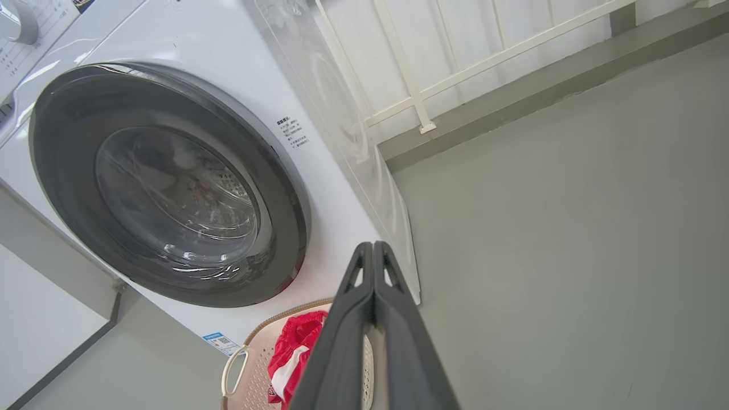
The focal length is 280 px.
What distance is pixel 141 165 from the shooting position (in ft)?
1.686

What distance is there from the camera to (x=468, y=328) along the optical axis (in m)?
0.598

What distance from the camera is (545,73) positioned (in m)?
1.238

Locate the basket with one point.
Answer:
(239,365)

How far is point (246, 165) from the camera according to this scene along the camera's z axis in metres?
0.436

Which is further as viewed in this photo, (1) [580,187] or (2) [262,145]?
(1) [580,187]

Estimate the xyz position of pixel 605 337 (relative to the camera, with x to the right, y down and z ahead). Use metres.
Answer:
(0.419, 0.189, 0.462)

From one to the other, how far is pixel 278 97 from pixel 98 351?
193.8cm

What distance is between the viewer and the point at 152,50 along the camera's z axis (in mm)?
385

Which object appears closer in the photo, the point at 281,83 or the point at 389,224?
the point at 281,83

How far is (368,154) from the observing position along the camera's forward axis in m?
0.733

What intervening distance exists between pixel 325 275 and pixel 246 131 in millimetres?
343

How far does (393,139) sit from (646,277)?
1.189 metres

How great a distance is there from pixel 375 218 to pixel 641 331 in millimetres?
496

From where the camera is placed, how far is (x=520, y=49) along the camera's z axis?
1.172m

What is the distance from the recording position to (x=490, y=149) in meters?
1.131

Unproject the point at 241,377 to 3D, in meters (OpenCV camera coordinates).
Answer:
(-0.276, 0.342, 0.631)

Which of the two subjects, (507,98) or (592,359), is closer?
(592,359)
